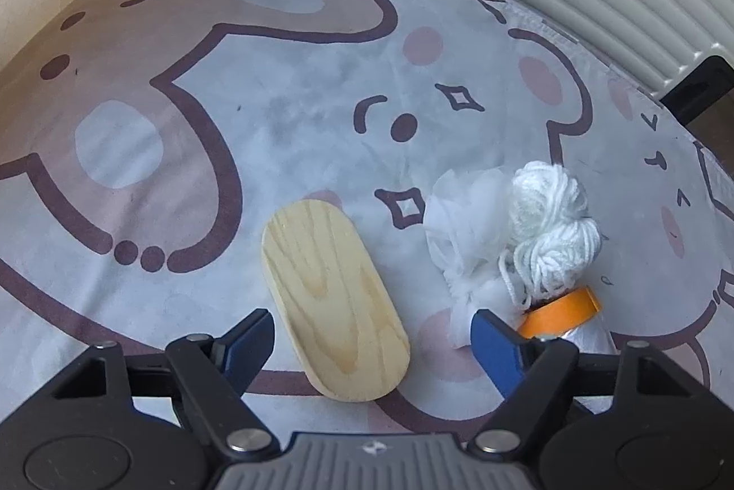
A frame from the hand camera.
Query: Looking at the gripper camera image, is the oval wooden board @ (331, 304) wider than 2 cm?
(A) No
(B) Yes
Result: B
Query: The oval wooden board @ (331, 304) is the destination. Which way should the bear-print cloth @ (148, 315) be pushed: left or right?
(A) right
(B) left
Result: A
